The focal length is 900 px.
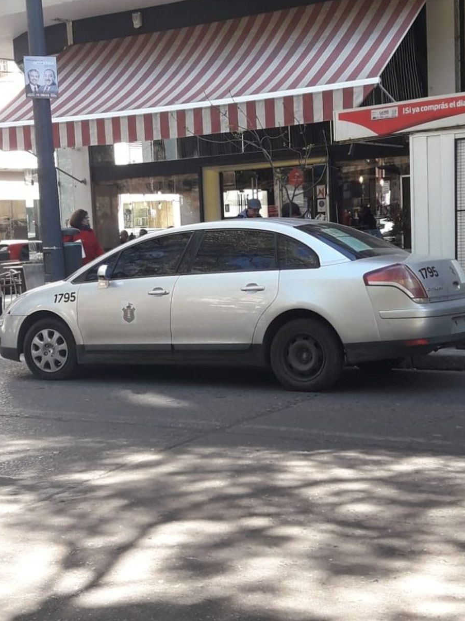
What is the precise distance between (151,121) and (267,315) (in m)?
6.06

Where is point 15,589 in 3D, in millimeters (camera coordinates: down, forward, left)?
(1213, 3901, 944)

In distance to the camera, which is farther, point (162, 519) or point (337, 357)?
point (337, 357)

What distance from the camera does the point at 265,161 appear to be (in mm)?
16176

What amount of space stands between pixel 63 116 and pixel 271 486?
10.2 metres

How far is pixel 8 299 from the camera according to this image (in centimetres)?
1852

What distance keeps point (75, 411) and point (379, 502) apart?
3.54 meters

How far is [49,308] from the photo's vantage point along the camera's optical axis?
9243 millimetres

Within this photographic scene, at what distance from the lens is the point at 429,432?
21.2 feet

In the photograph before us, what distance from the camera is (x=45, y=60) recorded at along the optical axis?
469 inches

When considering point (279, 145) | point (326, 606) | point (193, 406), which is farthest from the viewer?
point (279, 145)

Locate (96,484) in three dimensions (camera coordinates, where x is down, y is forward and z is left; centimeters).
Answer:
(106, 543, 83)

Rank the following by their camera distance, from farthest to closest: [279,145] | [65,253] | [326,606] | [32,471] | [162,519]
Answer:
[279,145], [65,253], [32,471], [162,519], [326,606]

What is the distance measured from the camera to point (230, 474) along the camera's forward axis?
5.54m

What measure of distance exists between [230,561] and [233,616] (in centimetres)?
58

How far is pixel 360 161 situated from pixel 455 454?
32.4 feet

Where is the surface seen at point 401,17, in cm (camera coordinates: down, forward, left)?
(-416, 1276, -241)

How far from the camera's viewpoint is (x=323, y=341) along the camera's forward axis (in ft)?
25.8

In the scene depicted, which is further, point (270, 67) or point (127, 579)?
point (270, 67)

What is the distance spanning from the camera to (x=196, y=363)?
8594 millimetres

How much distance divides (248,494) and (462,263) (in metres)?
5.96

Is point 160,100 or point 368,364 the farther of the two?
point 160,100

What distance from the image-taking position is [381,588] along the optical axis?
3.76 m
